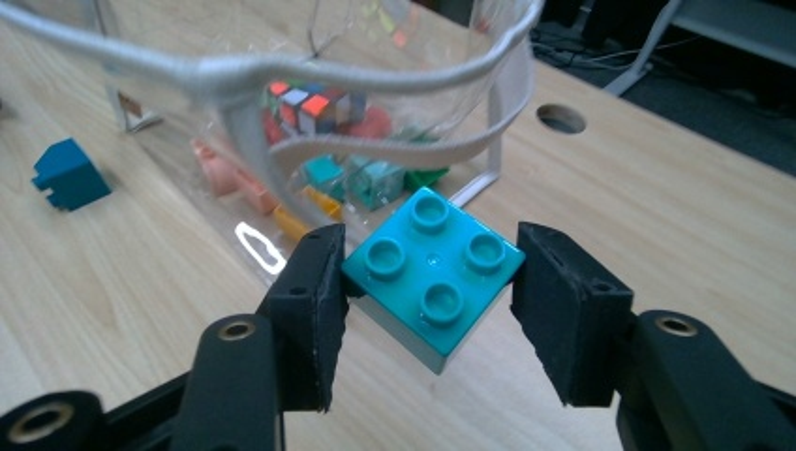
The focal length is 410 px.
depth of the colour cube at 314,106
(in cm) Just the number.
28.2
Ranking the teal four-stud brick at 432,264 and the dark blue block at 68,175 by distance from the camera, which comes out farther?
dark blue block
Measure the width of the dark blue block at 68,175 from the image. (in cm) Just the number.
3.1
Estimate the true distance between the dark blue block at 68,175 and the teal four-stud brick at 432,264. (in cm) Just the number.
28.4
